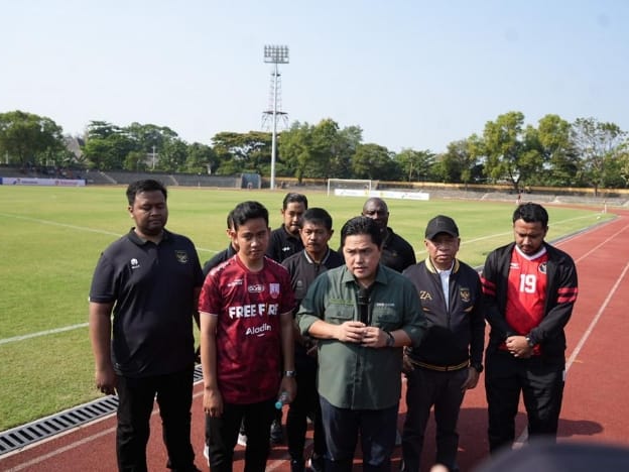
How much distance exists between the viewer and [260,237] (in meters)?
3.01

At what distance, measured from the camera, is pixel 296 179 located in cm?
7856

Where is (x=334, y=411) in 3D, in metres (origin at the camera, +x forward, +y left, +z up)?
(2.80, -0.12, -1.03)

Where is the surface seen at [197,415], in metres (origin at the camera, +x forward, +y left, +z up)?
(4.33, 1.06, -1.61)

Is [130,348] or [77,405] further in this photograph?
[77,405]

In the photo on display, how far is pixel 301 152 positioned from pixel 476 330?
75114 millimetres

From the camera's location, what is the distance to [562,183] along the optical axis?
2423 inches

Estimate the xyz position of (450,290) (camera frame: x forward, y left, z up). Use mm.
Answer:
(3381, -970, -393)

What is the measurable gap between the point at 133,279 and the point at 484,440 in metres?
3.15

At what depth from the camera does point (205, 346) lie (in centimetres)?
285

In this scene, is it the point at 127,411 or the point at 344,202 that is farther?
the point at 344,202

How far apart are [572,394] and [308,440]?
2937mm

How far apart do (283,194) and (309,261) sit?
52.8m

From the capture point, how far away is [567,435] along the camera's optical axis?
4204mm

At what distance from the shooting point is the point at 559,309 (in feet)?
10.7

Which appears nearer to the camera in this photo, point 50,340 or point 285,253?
point 285,253

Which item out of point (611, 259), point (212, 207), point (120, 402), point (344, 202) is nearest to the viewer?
point (120, 402)

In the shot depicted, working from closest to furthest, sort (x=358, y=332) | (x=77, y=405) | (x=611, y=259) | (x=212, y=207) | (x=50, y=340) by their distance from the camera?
(x=358, y=332)
(x=77, y=405)
(x=50, y=340)
(x=611, y=259)
(x=212, y=207)

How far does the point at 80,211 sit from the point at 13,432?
20553 millimetres

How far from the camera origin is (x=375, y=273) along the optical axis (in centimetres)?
284

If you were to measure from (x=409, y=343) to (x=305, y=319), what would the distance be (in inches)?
24.7

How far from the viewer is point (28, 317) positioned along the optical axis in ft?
21.8

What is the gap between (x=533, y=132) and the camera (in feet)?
208
